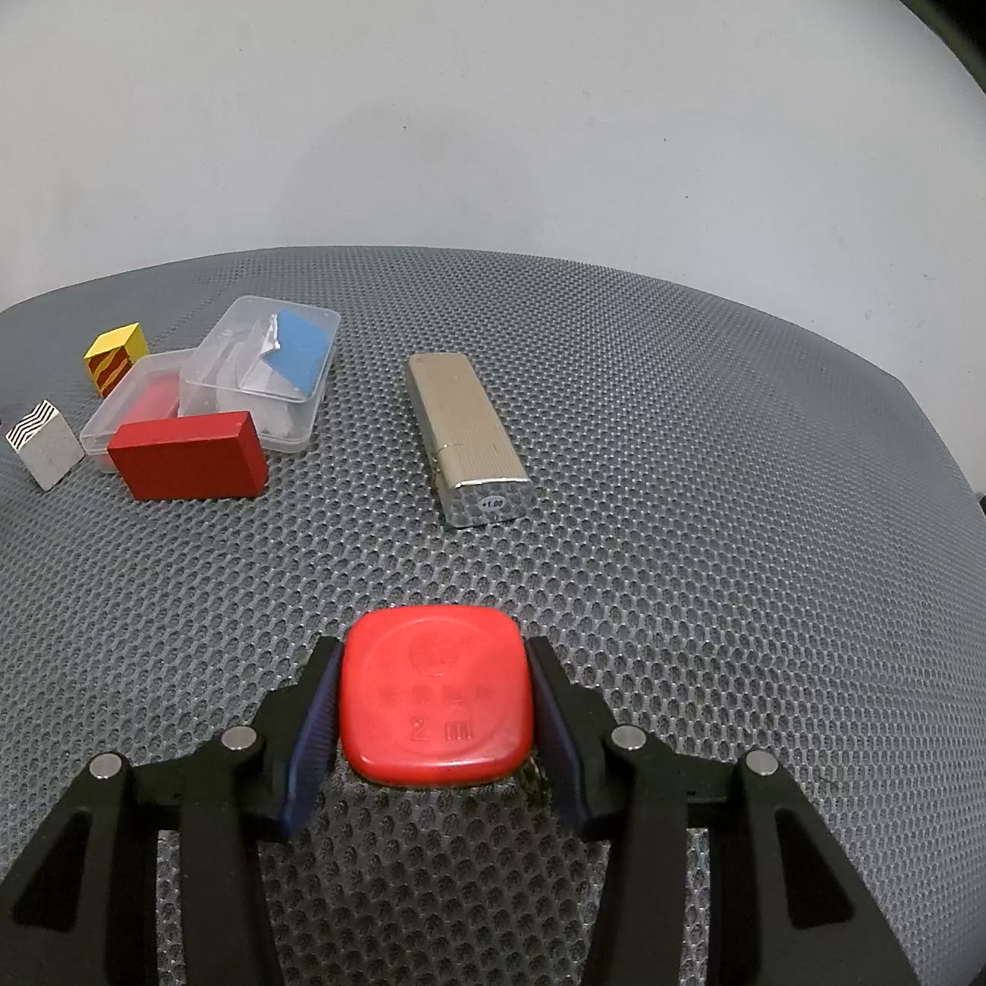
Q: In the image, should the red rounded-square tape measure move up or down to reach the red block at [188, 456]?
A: up
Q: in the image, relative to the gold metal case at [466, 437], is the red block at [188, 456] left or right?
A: left
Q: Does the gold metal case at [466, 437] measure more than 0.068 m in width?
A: no
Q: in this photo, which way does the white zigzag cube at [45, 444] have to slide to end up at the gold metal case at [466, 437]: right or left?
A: right
